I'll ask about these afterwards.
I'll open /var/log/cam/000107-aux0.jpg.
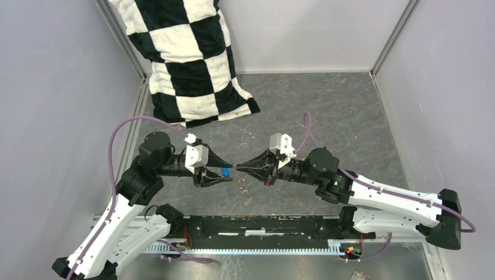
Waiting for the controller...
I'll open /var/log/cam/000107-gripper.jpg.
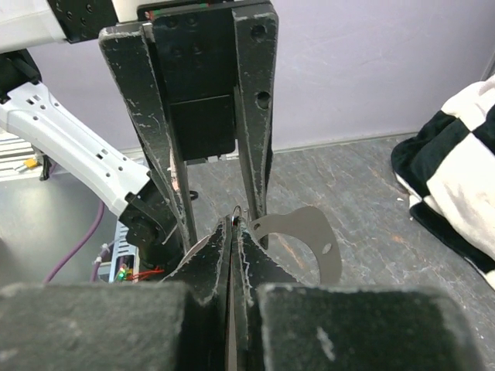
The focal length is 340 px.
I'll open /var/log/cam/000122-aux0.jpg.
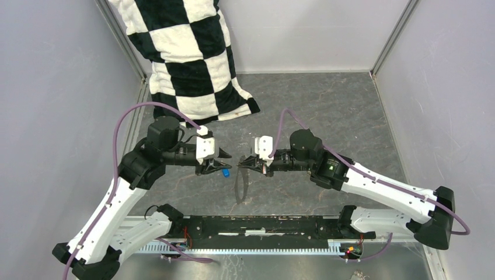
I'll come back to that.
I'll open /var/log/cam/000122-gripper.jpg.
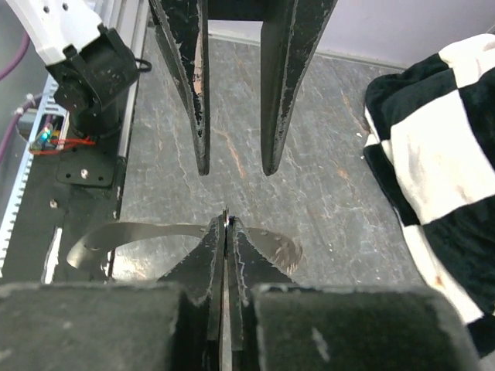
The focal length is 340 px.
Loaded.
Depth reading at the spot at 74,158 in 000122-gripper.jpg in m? Maybe 0.425 metres.
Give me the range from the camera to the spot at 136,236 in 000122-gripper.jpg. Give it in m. I'd estimate 0.413 metres.
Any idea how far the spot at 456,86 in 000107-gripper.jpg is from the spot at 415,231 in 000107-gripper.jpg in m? Roughly 0.438 metres.
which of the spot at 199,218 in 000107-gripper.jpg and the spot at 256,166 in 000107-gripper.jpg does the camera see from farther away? The spot at 199,218 in 000107-gripper.jpg is the more distant one.
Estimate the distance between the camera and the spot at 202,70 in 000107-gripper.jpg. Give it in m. Maybe 0.177 metres.
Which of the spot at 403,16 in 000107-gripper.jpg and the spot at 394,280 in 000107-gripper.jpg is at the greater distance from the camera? The spot at 403,16 in 000107-gripper.jpg is the farther one.
